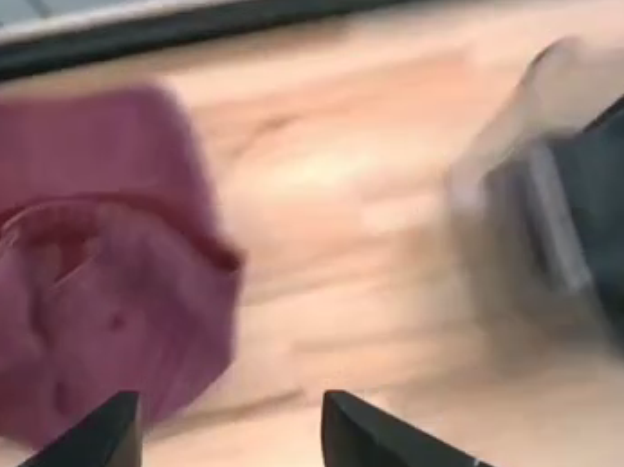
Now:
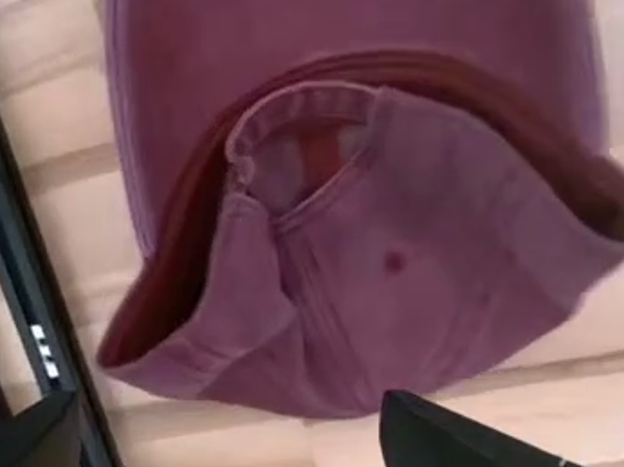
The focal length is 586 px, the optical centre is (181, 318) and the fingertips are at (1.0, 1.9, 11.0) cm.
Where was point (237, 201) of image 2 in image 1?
[4, 253]
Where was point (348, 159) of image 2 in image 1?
[90, 256]
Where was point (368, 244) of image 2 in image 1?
[99, 310]
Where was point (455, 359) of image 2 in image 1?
[160, 398]
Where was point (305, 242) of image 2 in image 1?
[60, 307]
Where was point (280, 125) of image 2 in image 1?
[45, 228]
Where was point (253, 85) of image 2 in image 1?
[27, 198]
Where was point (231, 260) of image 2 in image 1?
out of view
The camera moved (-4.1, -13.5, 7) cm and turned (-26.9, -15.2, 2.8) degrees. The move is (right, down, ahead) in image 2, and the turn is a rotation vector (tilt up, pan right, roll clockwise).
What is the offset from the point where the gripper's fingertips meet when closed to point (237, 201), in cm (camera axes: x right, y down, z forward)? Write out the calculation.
Same point in image 1: (4, 253)
Lens distortion: small
Without the rotation = (4, 253) rotated by (26.9, 15.2, -2.8) degrees = (140, -49)
Shift in y = -49 - 201 = -250 px
Pixels from centre = -49 - 318 = -367 px
Depth = (focal length * move down - pixels from centre * move ahead) / shift = (586 * (-13.5) - (-367) * 7) / (-250) = (-7911 - (-2569)) / (-250) = -5342 / (-250) = 21.4 cm
Right of the camera = (x - centre x) * depth / focal length = (237 - 181) * 21.4 / 586 = 2.0 cm
Down from the camera = (y - centre y) * depth / focal length = (201 - 318) * 21.4 / 586 = -4.3 cm
From the fingertips = (right, down, depth) - fingertips = (2.0, -4.3, 21.4) - (1.0, 1.9, 11.0) = (1.0, -6.2, 10.4) cm
Between the fingers? no
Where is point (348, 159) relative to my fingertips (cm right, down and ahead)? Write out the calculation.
Same point in image 1: (90, 256)
Lens distortion: small
Without the rotation = (90, 256) rotated by (26.9, 15.2, -2.8) degrees = (236, -60)
Shift in y = -60 - 159 = -219 px
Pixels from centre = -60 - 318 = -378 px
Depth = (focal length * move down - pixels from centre * move ahead) / shift = (586 * (-13.5) - (-378) * 7) / (-219) = (-7911 - (-2646)) / (-219) = -5265 / (-219) = 24.0 cm
Right of the camera = (x - centre x) * depth / focal length = (348 - 181) * 24.0 / 586 = 6.8 cm
Down from the camera = (y - centre y) * depth / focal length = (159 - 318) * 24.0 / 586 = -6.5 cm
From the fingertips = (right, down, depth) - fingertips = (6.8, -6.5, 24.0) - (1.0, 1.9, 11.0) = (5.8, -8.4, 13.0) cm
Between the fingers? no
